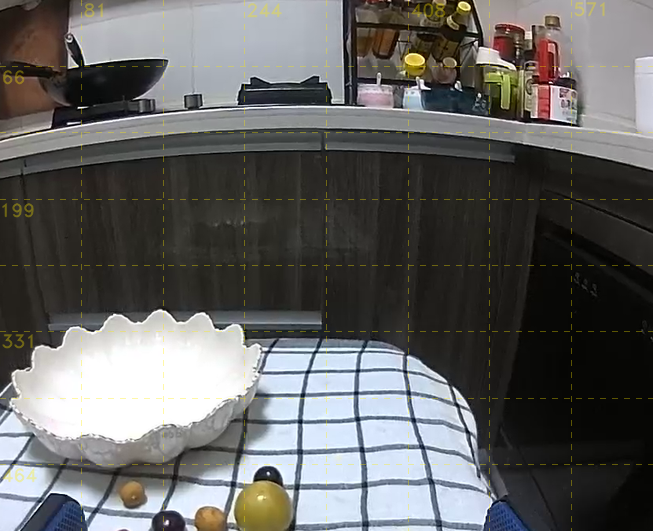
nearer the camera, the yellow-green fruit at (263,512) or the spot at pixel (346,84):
yellow-green fruit at (263,512)
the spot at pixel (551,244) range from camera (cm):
79.2
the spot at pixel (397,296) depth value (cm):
93.2
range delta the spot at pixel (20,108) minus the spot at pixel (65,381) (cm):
75.1
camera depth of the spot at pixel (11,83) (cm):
124.4
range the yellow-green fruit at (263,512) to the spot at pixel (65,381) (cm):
33.5
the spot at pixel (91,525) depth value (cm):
33.7
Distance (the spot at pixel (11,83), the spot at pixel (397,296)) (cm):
134.8
